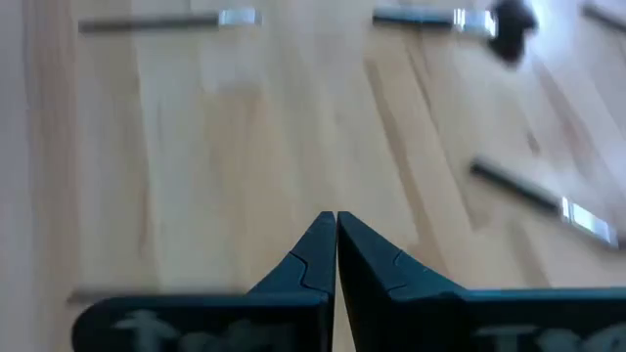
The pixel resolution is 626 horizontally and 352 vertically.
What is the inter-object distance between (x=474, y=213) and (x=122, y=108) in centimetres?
27.4

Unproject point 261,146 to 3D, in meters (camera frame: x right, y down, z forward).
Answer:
(-0.037, -0.020, 0.237)

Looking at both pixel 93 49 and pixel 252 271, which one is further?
pixel 93 49

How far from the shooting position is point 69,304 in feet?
0.619

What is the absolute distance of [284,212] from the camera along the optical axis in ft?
0.733

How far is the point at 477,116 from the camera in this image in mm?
271

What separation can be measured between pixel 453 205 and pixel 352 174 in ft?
0.266

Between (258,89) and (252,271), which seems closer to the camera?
(252,271)

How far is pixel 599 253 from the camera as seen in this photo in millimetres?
246

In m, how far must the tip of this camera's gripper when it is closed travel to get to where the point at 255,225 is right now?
0.120

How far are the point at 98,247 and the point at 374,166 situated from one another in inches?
7.68

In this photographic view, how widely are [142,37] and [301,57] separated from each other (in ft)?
0.418

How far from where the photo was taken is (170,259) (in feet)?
0.669

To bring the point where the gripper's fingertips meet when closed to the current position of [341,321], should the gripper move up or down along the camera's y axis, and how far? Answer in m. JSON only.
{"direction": "down", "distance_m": 0.077}

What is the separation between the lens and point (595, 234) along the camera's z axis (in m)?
0.251

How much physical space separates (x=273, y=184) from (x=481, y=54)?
0.752 ft

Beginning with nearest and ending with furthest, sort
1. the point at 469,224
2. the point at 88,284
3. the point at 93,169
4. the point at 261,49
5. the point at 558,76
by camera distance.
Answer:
the point at 88,284, the point at 93,169, the point at 469,224, the point at 261,49, the point at 558,76

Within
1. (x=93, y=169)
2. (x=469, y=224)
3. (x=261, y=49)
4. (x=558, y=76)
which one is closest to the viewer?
(x=93, y=169)

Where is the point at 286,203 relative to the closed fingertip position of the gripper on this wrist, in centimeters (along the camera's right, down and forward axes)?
(-2.8, 0.3, 11.6)

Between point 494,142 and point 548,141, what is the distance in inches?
2.06

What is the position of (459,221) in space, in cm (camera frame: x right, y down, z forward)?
(11.1, 3.6, 23.9)

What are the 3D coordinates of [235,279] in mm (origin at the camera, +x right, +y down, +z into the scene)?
(-49, 68, 206)

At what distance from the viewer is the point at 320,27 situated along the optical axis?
27.7 centimetres

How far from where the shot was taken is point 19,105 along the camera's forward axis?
22.1 centimetres

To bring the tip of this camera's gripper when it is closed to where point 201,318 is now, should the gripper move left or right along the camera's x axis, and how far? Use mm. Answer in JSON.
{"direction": "left", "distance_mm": 22}

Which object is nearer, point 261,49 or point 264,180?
point 264,180

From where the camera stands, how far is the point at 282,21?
275 millimetres
